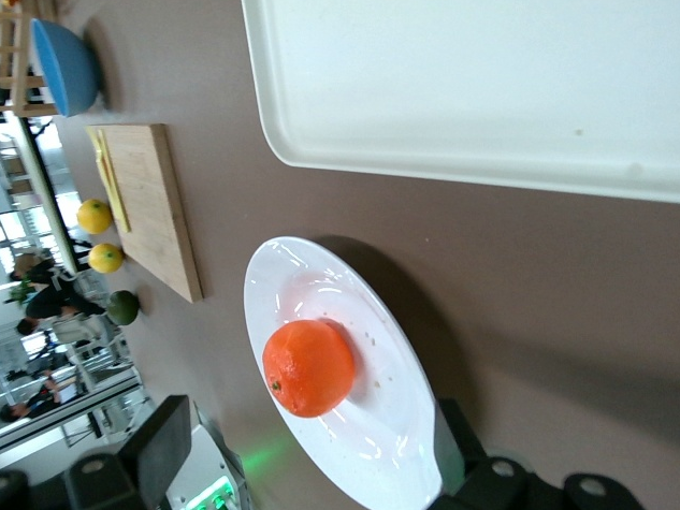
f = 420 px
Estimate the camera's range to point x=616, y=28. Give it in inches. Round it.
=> I'd say 5 in.
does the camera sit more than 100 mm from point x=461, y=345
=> Yes
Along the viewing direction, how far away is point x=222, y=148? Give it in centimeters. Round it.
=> Roughly 39 cm.
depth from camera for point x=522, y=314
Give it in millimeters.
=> About 206 mm from the camera.
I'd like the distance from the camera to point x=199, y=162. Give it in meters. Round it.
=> It's roughly 0.44 m from the lens.
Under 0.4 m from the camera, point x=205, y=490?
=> No
